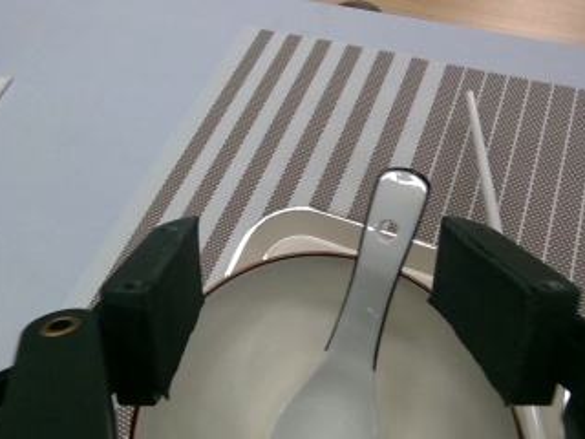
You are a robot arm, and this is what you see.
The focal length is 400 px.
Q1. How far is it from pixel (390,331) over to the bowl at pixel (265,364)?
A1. around 4.9 centimeters

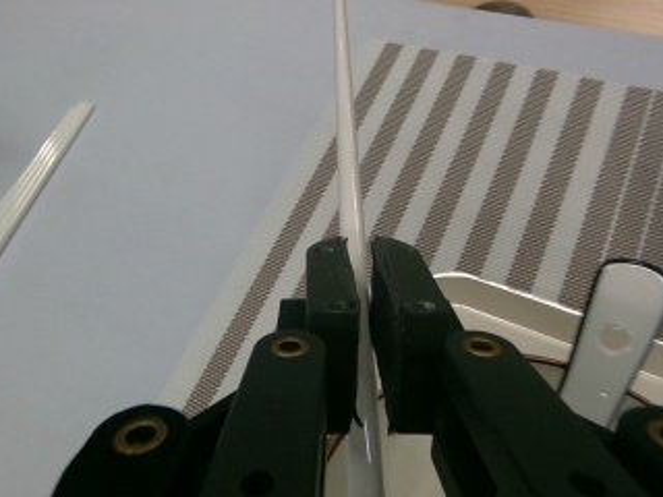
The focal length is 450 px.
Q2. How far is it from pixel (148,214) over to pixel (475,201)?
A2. around 18.5 centimeters

